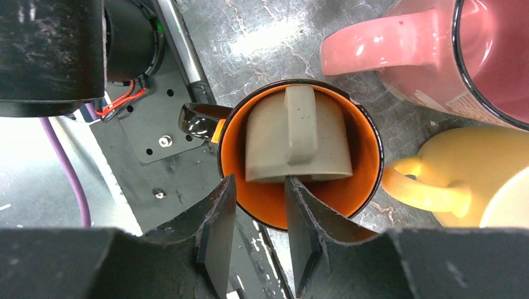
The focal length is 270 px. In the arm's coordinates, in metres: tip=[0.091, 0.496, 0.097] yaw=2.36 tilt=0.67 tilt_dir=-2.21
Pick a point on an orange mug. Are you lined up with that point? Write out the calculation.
Orange mug: pixel (214, 123)
Where the gripper would land if lowered straight down: (260, 180)
Offset right in the picture ~ -0.028 m
Offset up in the picture ~ 0.030 m
Picture right, in the arm's axes = (cos(yaw), sin(yaw)) = (cos(2.36), sin(2.36)) = (-0.710, 0.704)
Picture up, in the arm's axes = (-sin(yaw), cos(yaw)) = (-0.704, -0.710)
Move = offset right * picture right + offset up * picture up = -0.028 * (-0.710, 0.704) + 0.030 * (-0.704, -0.710) = (-0.001, -0.041) m
Target = tip + move = (0.091, 0.496) + (-0.001, -0.041) = (0.090, 0.455) m
Distance to move = sqrt((-0.001)**2 + (-0.041)**2) = 0.041 m
Lined up (within 0.02 m)? 0.041 >= 0.02, so no
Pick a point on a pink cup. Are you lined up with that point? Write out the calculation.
Pink cup: pixel (443, 49)
Where the gripper would land if lowered straight down: (260, 180)
Offset right in the picture ~ 0.072 m
Offset up in the picture ~ 0.064 m
Picture right, in the arm's axes = (cos(yaw), sin(yaw)) = (cos(2.36), sin(2.36)) = (-0.710, 0.704)
Picture up, in the arm's axes = (-sin(yaw), cos(yaw)) = (-0.704, -0.710)
Move = offset right * picture right + offset up * picture up = 0.072 * (-0.710, 0.704) + 0.064 * (-0.704, -0.710) = (-0.096, 0.005) m
Target = tip + move = (0.091, 0.496) + (-0.096, 0.005) = (-0.005, 0.501) m
Distance to move = sqrt((-0.096)**2 + 0.005**2) = 0.096 m
Lined up (within 0.02 m)? 0.096 >= 0.02, so no
